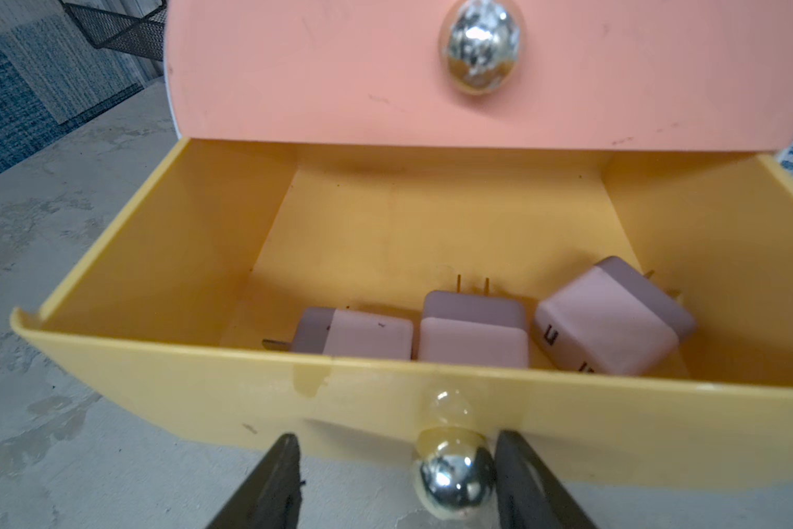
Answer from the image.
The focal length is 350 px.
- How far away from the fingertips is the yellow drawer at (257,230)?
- About 134 mm
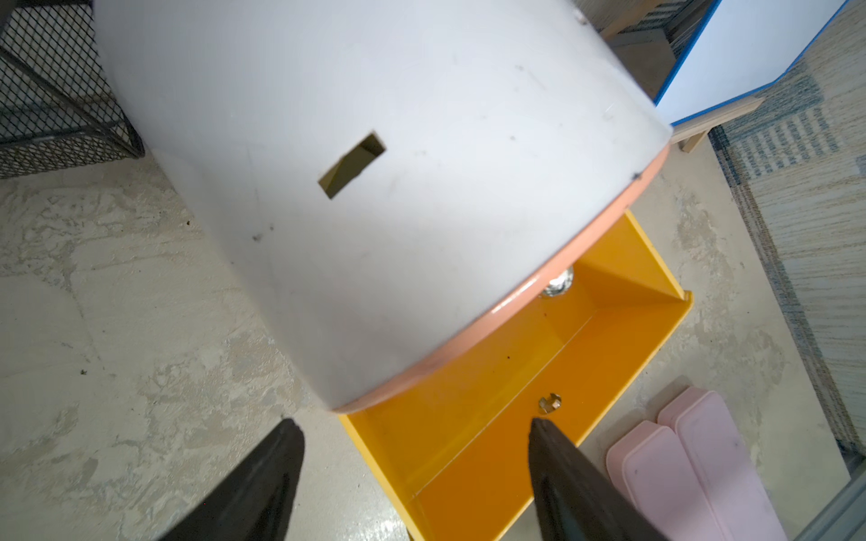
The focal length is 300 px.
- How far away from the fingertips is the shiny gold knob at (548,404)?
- About 158 mm
